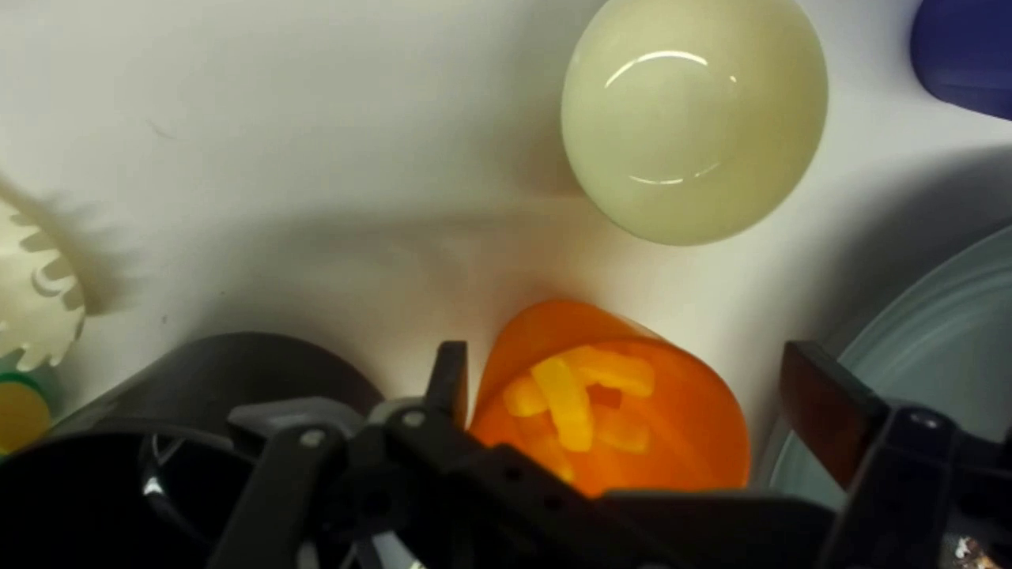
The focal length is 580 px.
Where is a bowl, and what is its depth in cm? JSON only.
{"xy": [696, 126], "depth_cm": 19.2}
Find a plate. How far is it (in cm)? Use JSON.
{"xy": [934, 348], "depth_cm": 23.7}
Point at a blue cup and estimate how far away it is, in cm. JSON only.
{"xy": [968, 59], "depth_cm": 17.7}
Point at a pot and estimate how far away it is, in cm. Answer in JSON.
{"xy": [236, 375], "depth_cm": 17.1}
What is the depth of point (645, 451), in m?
0.175
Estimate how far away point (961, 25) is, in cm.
18.0
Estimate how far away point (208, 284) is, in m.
0.210
